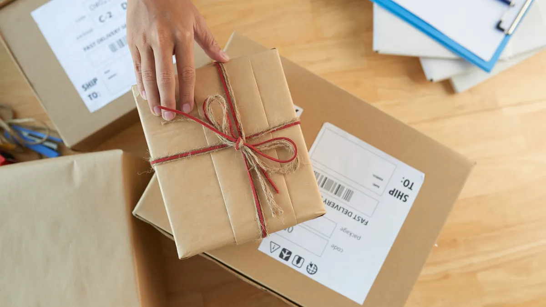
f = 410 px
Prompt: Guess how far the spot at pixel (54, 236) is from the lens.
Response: 508 mm.

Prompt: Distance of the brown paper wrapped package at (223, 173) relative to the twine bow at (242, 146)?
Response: 42 mm.

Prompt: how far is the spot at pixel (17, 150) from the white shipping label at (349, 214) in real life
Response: 593 mm.

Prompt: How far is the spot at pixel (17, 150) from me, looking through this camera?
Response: 731 mm.

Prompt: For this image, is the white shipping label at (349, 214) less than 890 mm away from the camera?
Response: Yes.

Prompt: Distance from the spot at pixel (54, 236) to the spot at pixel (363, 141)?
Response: 427 mm.

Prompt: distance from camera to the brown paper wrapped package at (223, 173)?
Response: 477 mm.

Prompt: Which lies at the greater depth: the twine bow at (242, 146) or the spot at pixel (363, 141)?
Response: The spot at pixel (363, 141).

